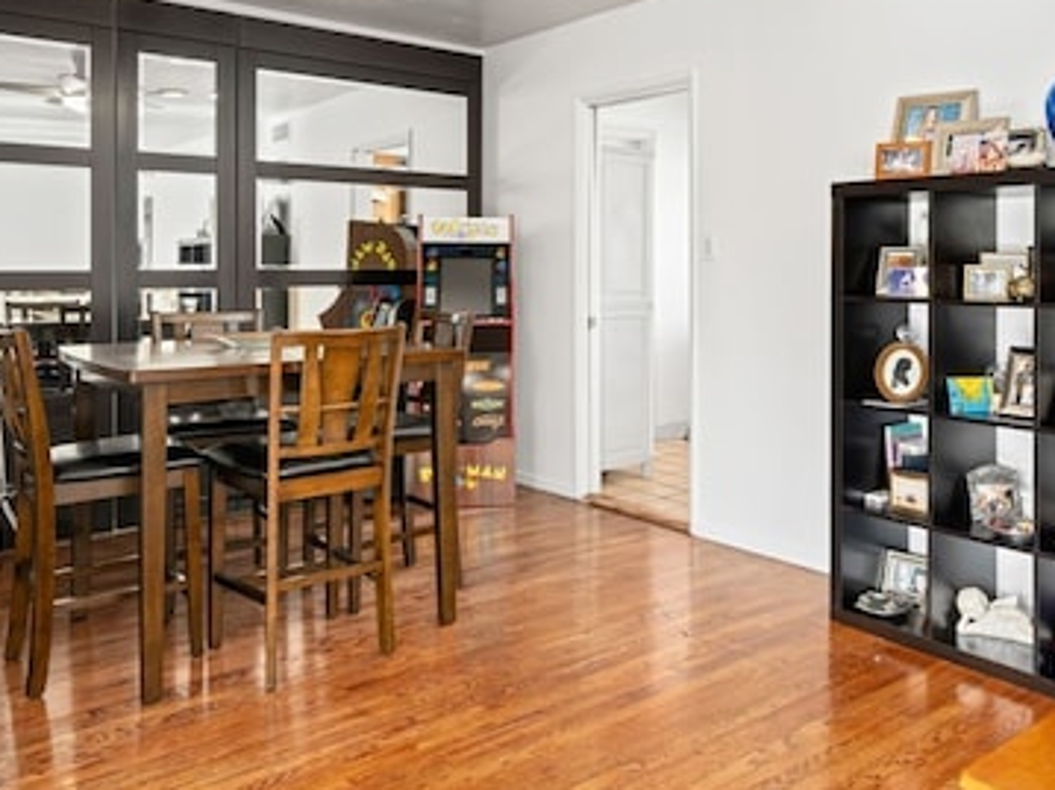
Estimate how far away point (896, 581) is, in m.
3.414
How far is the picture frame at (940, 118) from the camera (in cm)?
351.0
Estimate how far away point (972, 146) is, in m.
3.182
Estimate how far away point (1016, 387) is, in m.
3.045
